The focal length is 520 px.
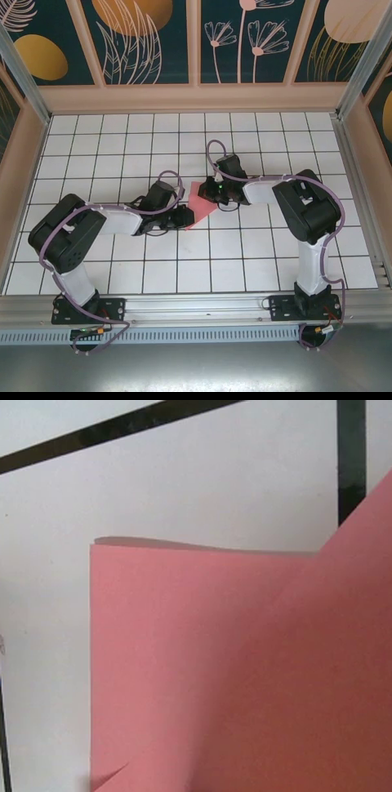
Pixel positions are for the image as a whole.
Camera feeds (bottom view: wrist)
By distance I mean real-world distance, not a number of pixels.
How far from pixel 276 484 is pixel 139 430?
0.031m

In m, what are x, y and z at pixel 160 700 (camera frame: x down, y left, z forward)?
(0.019, 0.006, 0.094)

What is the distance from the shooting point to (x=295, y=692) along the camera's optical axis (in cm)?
7.5

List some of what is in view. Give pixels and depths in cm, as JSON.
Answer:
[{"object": "paper", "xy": [335, 695], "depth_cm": 7.1}]

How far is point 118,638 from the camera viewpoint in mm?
101

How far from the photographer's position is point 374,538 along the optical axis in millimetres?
65

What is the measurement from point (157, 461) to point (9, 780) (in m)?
0.098

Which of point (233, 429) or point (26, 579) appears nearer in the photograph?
point (233, 429)

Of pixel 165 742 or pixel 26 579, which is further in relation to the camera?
pixel 26 579

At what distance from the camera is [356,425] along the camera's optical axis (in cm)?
6.9

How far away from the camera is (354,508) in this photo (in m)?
0.070

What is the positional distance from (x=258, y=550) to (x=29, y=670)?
0.073 m

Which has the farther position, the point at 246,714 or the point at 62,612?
the point at 62,612

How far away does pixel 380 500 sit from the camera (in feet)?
0.214

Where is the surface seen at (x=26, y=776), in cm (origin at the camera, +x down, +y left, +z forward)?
(4.7, 4.4, 13.2)

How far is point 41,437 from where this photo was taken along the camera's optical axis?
114mm

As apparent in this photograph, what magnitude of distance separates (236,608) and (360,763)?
0.029 meters

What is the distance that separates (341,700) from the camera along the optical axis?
70 mm
